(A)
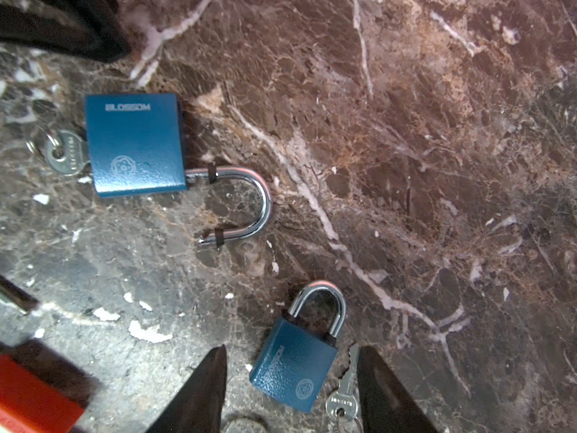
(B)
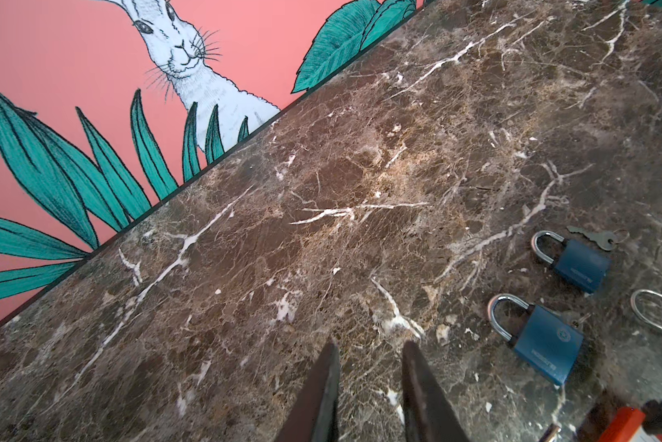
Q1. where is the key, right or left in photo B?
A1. right

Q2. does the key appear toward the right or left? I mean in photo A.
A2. left

